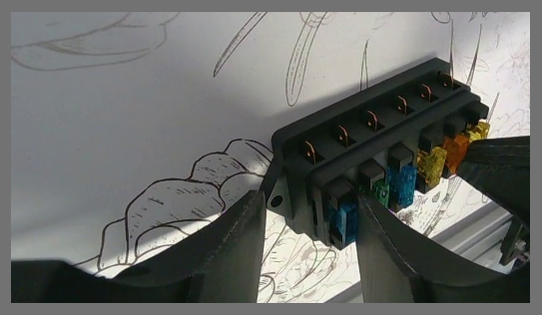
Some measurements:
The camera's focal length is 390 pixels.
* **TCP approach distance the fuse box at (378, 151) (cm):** 1
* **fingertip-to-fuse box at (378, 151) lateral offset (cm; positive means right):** 3
